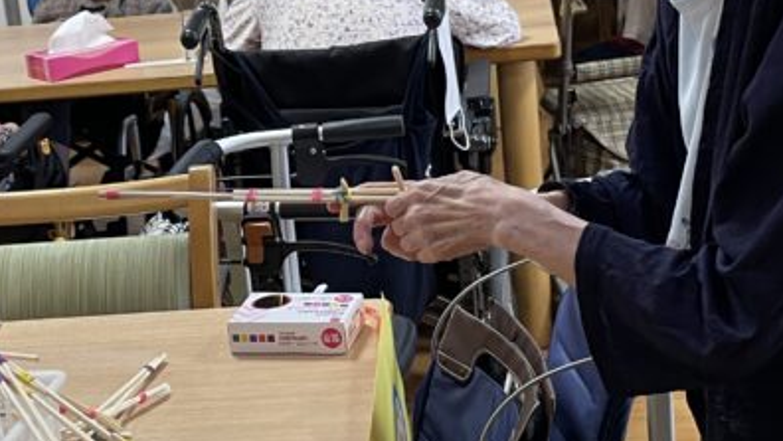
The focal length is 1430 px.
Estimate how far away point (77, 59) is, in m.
3.60
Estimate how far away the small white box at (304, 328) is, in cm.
166.1
